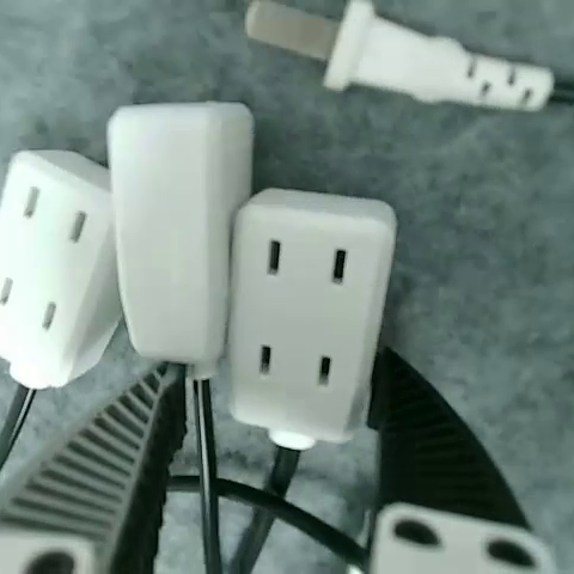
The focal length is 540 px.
Q1. If the image were displayed upside down on a monitor, which of the outlet socket or the loose plug would a viewer see further down the screen? Return JSON.
A1. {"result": "the loose plug"}

Q2. As a diptych made by cutting this image in two, which panel omits the loose plug, left or right? Return JSON.
A2. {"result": "left"}

Q3. Suppose a calibration error shifted a marker from the loose plug to the outlet socket. In which direction is the shift, left or right? Return JSON.
A3. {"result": "left"}

Q4. Suppose the image is mirrored top-to-bottom; is the loose plug then positioned higher in it than the outlet socket? Return JSON.
A4. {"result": "no"}

